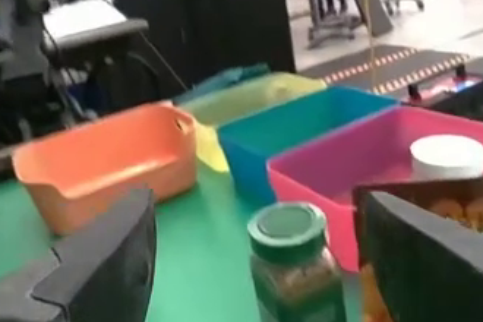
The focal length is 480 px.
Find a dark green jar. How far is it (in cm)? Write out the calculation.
Pixel: (294, 270)
Endpoints: (257, 302), (341, 285)
Span in the image = sqrt((341 - 257)^2 + (302 - 285)^2) = 86 px
Physical span ≈ 5.0 cm
Distance = focal length * physical span / span in the image = 480 * 5.0 / 86 = 27.9 cm
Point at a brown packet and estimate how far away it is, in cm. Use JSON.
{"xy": [457, 199], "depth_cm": 26.0}
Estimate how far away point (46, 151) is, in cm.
60.7
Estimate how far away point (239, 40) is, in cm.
245.4
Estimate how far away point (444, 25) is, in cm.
461.7
